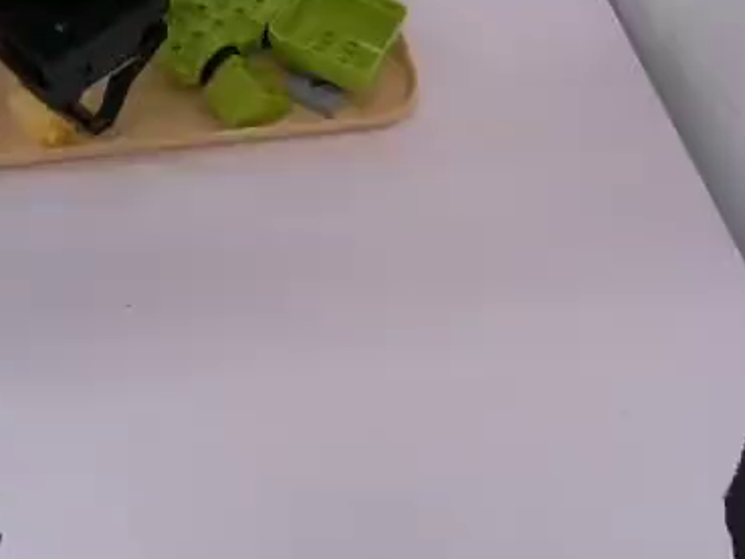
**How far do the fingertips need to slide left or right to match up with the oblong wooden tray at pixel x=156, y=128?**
4.5 in to the left, roughly.

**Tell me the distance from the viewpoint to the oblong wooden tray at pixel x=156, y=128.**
The depth is 17.5 in.

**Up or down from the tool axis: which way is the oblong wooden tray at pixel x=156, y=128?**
Shift down.

